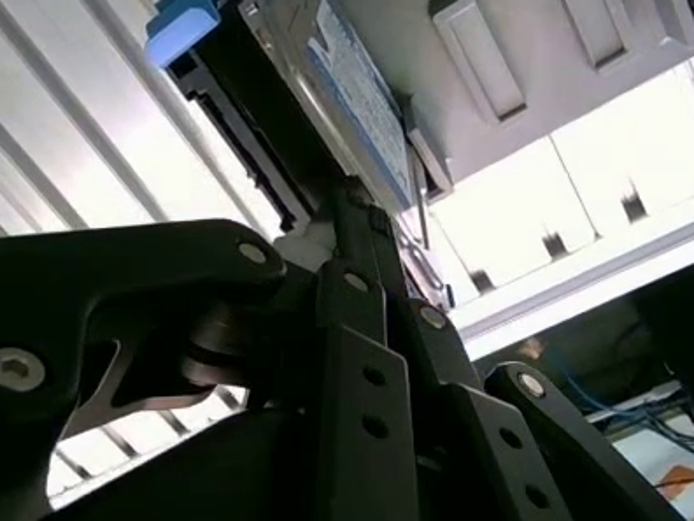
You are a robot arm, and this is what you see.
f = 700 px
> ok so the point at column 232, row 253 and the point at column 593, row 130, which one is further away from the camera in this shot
the point at column 593, row 130
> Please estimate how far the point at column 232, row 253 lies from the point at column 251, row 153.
6.0 centimetres
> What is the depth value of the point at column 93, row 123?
31.8 centimetres
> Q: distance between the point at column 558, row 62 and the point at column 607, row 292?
12.5 centimetres
